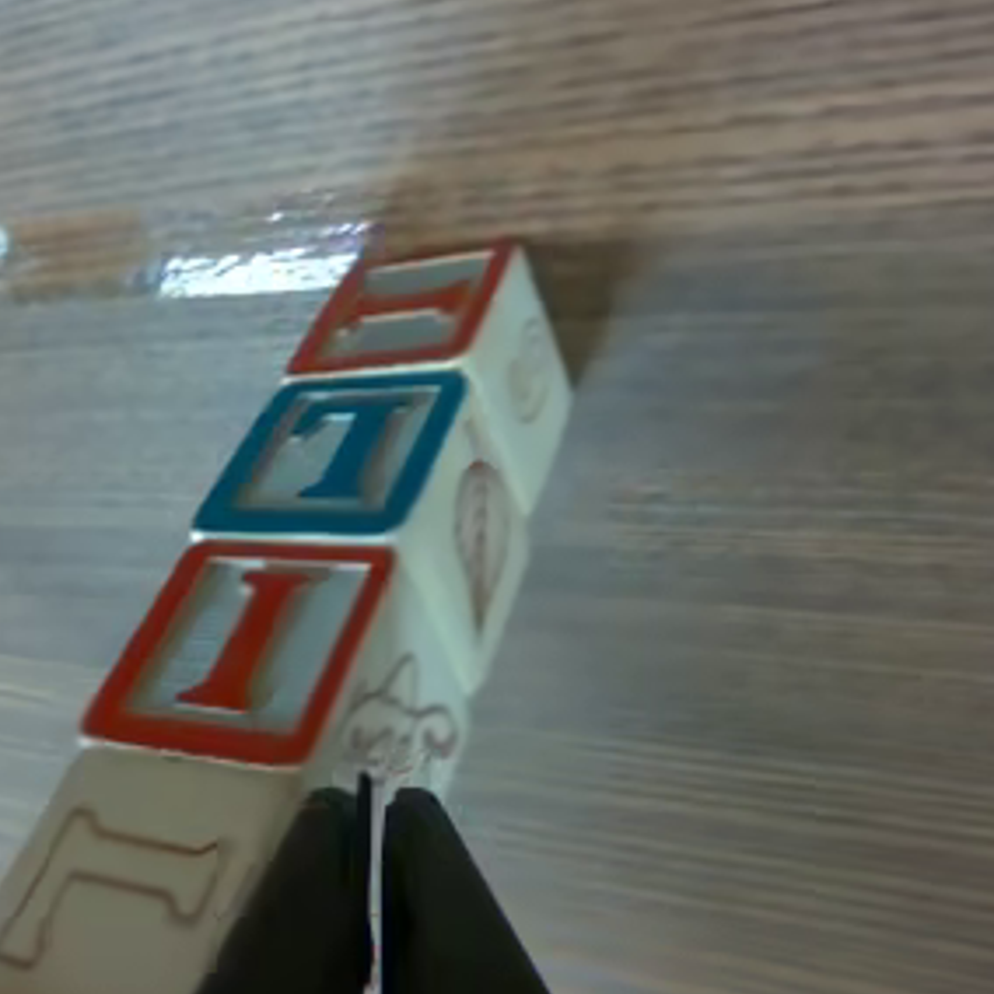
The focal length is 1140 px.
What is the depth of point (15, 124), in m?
0.187
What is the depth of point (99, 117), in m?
0.180
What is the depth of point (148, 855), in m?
0.107
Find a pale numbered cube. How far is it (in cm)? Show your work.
Location: (435, 309)
Endpoints: (345, 278), (568, 402)
Size in the image = √((568 - 345)² + (402 - 278)²) = 255 px
Actual size ≈ 3.9 cm
Distance from the camera = focal length × actual size / size in the image = 1140 × 3.9 / 255 = 17.4 cm
